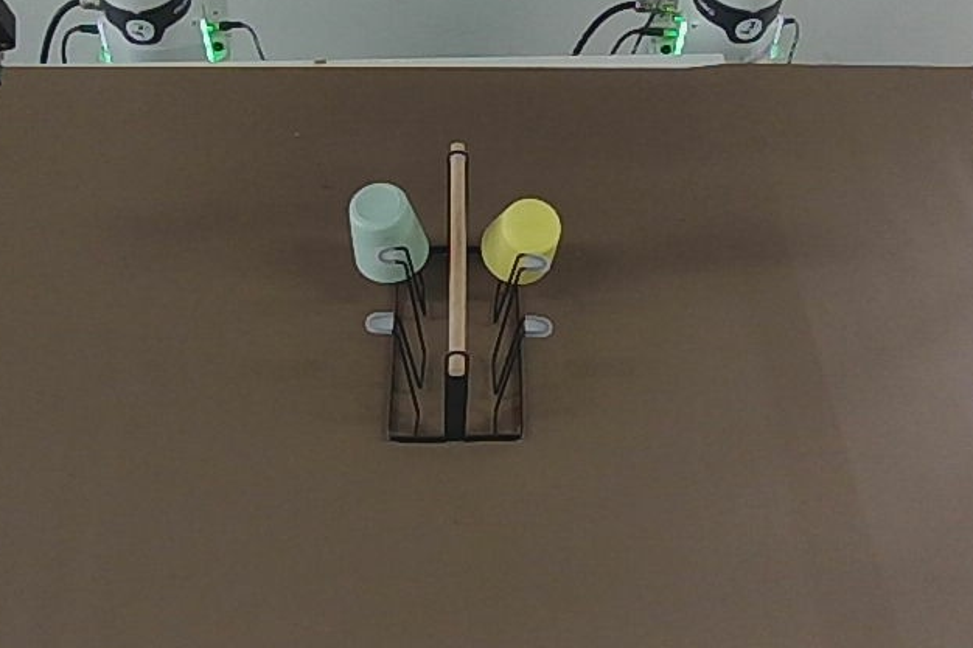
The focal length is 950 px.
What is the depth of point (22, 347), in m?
0.99
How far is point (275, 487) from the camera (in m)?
0.91
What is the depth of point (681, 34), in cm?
138.4
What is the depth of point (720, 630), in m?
0.84
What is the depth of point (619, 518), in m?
0.90
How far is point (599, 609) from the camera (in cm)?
85.2
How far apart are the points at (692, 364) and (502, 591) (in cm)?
31.1
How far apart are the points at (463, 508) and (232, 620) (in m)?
0.23
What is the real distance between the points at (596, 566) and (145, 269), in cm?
57.1
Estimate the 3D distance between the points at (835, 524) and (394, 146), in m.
0.64
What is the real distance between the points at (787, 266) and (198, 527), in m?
0.68
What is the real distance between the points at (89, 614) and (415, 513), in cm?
30.0
